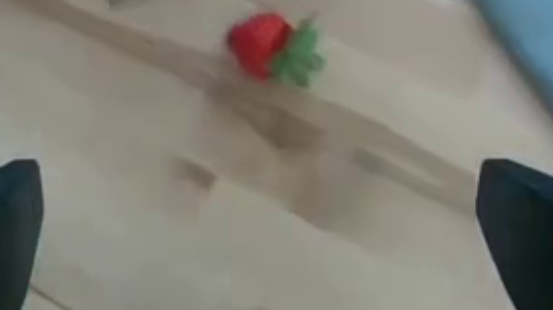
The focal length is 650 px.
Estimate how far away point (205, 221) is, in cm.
30.9
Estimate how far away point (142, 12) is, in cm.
33.8
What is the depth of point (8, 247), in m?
0.091
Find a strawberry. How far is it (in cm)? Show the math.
Pixel: (271, 46)
Opposite edges: (227, 39), (317, 54)
Size in the image = √((317 - 227)² + (54 - 39)²) = 91 px
True size ≈ 4.4 cm
Distance = focal length · true size / size in the image = 650 · 4.4 / 91 = 31.4 cm
